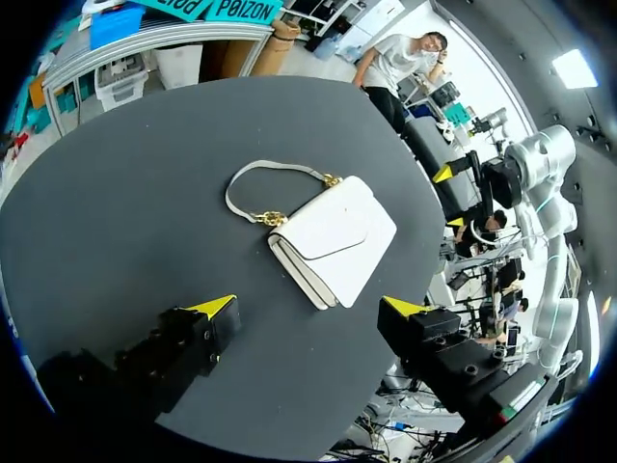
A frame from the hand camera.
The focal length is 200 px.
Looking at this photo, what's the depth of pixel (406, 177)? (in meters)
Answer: Approx. 0.612 meters.
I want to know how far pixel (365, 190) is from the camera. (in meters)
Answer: Approx. 0.360 meters.
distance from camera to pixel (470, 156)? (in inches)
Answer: Approx. 10.4 inches.
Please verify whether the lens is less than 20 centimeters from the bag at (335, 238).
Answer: No.
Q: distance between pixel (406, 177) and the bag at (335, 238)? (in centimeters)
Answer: Approx. 48.1 centimeters.
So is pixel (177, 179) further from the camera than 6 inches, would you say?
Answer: Yes.
